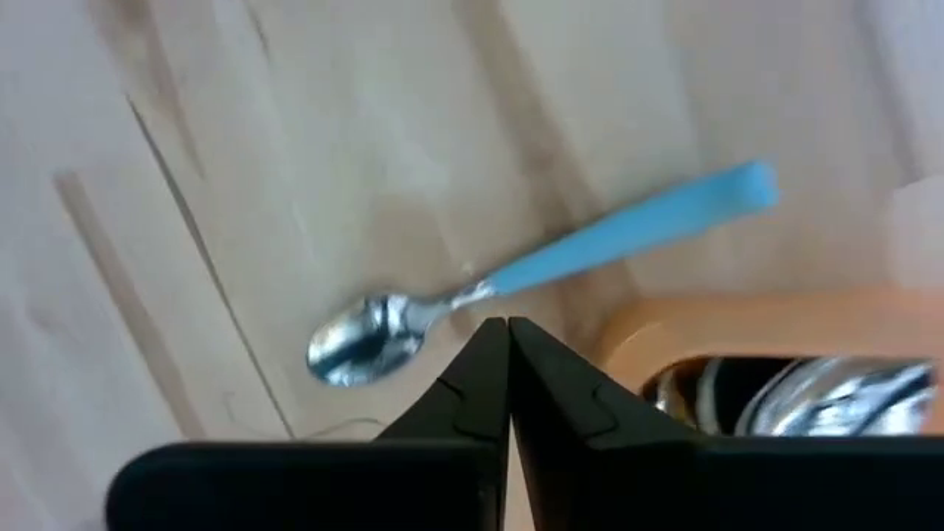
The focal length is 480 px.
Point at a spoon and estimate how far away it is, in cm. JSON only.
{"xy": [443, 303], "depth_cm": 17.0}
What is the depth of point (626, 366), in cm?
16.3
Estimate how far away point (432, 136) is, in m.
0.161
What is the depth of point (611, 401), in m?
0.067
